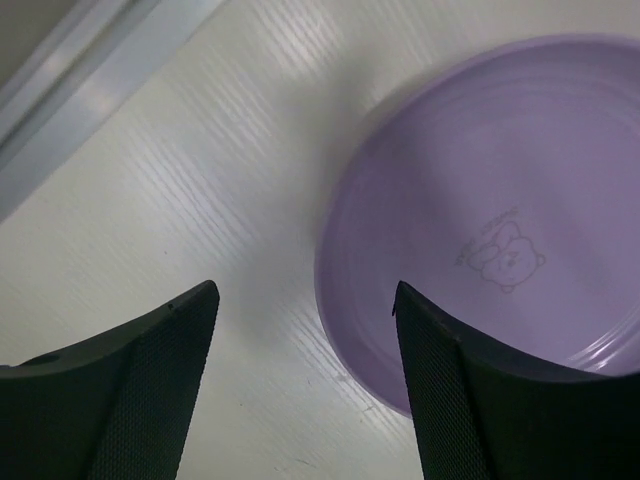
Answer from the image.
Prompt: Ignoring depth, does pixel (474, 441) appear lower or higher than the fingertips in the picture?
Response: lower

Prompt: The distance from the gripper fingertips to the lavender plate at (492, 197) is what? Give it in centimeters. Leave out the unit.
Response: 10.6

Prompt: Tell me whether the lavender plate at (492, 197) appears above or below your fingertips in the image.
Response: above

